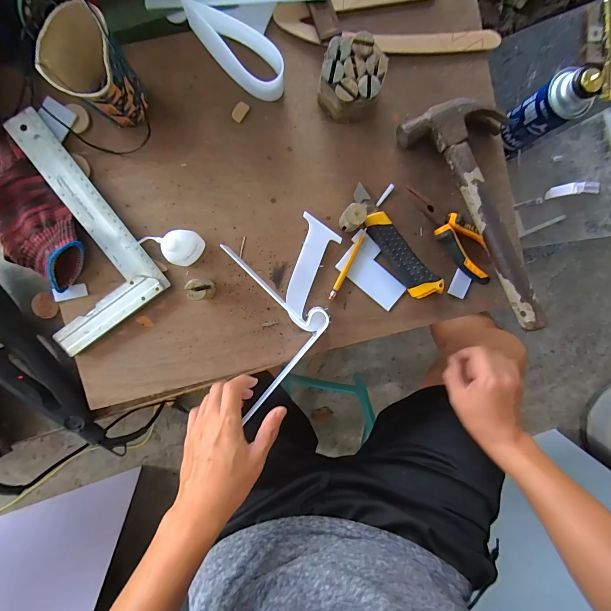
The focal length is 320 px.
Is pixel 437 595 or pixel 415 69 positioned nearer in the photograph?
pixel 437 595

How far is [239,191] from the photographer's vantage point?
1.345ft

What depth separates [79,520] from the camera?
1093 mm

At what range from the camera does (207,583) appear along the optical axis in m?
0.393

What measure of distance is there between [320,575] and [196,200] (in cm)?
43.2

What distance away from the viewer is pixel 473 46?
1.328 ft

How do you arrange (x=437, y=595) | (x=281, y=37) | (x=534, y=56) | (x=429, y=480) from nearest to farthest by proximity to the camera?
(x=437, y=595), (x=281, y=37), (x=429, y=480), (x=534, y=56)

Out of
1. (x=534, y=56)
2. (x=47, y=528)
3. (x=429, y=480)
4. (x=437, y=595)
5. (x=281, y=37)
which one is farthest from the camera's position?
(x=47, y=528)

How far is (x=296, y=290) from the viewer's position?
41.8 cm

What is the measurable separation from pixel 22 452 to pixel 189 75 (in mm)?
1380

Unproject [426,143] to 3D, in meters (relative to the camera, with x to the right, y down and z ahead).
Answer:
(0.153, -0.205, 0.410)

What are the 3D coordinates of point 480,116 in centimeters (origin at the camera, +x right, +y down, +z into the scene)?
(21.2, -22.9, 39.1)

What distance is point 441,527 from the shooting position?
16.05 inches

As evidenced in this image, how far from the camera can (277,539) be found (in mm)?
390

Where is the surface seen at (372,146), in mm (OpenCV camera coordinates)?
(85, -202, 411)

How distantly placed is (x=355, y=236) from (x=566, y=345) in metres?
1.267

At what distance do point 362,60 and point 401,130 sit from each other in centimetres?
8.7

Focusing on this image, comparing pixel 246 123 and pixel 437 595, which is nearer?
pixel 437 595

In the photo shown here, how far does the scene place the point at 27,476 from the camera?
1.158 metres

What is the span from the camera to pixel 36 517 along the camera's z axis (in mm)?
1107

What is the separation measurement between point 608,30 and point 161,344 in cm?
66.0

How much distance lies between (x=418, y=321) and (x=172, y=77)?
430 mm
